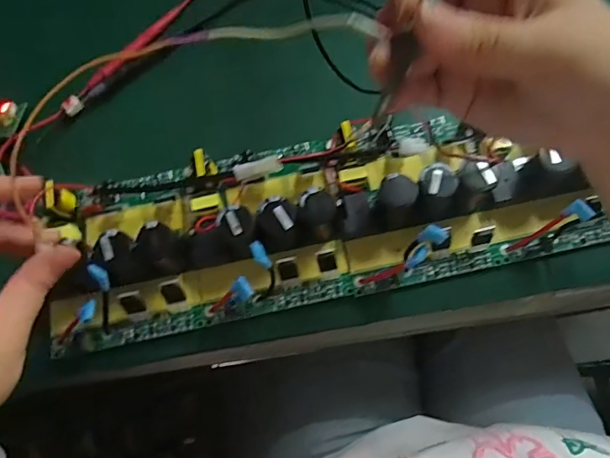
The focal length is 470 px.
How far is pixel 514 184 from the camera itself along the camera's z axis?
0.370m

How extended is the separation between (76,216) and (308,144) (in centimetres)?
20.7

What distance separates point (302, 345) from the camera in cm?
43.5

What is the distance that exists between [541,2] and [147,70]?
0.371 metres

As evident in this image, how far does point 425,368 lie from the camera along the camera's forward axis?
56.2 centimetres

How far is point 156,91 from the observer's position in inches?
18.43

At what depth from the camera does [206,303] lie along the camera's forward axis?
38.2cm

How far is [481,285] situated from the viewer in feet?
1.252

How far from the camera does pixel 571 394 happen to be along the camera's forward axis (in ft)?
1.733

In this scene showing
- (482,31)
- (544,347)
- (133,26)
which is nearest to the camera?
(482,31)

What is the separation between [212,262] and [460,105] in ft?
0.737

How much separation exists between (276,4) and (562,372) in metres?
0.513

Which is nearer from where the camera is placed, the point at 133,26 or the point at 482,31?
the point at 482,31

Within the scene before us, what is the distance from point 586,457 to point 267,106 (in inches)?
15.73

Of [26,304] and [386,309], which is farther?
[386,309]

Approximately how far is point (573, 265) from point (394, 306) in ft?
0.476

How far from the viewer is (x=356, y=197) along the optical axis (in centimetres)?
38.1

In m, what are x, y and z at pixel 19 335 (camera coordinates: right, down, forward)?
(-0.149, 0.056, 0.252)

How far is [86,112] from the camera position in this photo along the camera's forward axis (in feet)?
1.458

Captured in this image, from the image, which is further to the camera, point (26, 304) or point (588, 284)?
point (588, 284)

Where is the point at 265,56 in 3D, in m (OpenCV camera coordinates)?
(-0.040, -0.175, 0.475)

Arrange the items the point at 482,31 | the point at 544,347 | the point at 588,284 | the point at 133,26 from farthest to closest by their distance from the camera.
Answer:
the point at 544,347 → the point at 133,26 → the point at 588,284 → the point at 482,31

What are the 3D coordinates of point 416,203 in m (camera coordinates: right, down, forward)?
(0.085, -0.019, 0.354)
